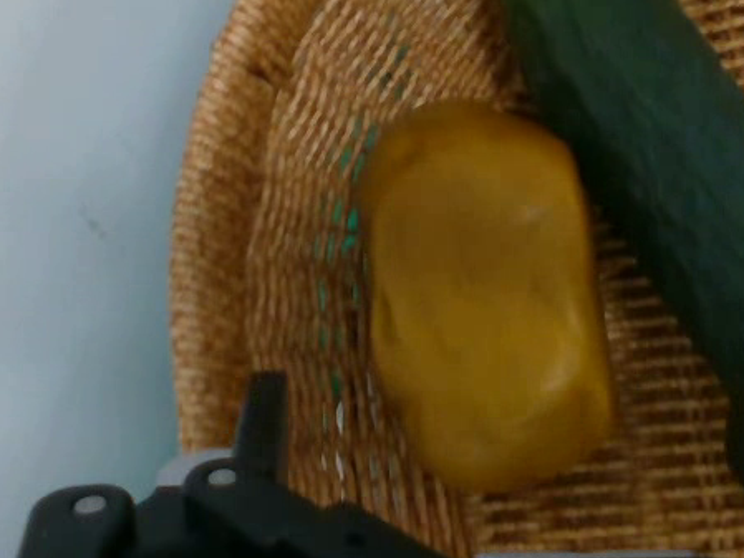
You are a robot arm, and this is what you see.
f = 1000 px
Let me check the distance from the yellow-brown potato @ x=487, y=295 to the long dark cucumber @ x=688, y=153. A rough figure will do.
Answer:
Straight line: 5 centimeters.
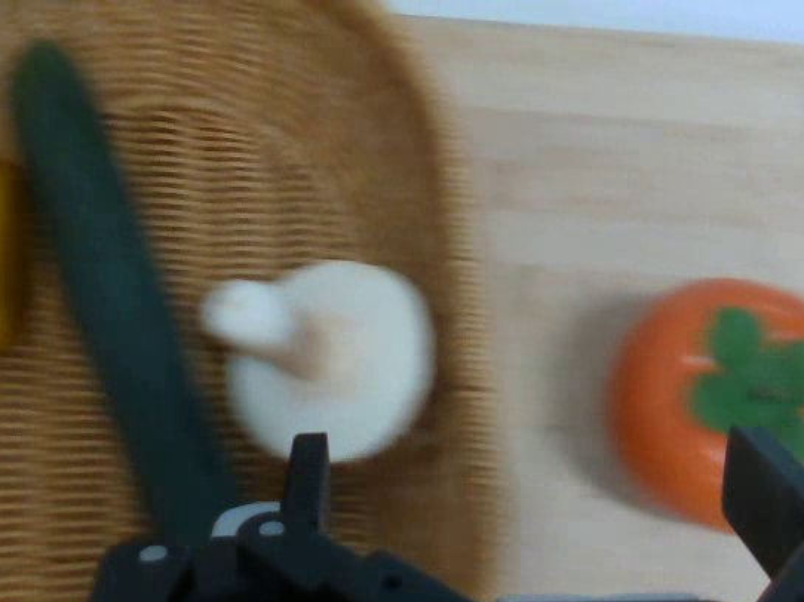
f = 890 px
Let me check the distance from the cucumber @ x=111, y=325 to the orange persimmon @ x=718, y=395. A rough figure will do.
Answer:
Straight line: 21 centimeters.
